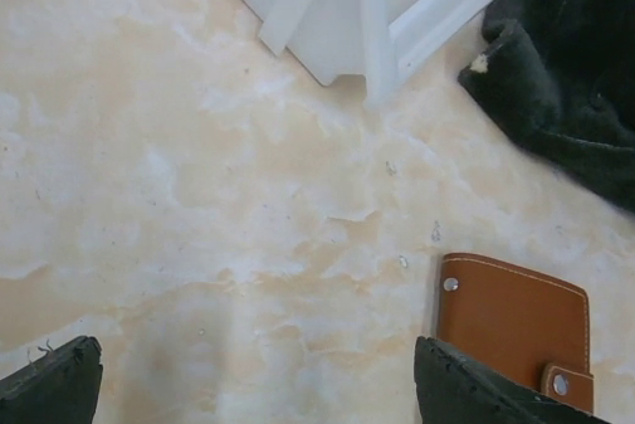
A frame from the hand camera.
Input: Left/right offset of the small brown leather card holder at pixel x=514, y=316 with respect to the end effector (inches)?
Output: 4.7 inches right, roughly.
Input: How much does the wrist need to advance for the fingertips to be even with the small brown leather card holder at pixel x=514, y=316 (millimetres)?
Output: I'd say 66 millimetres.
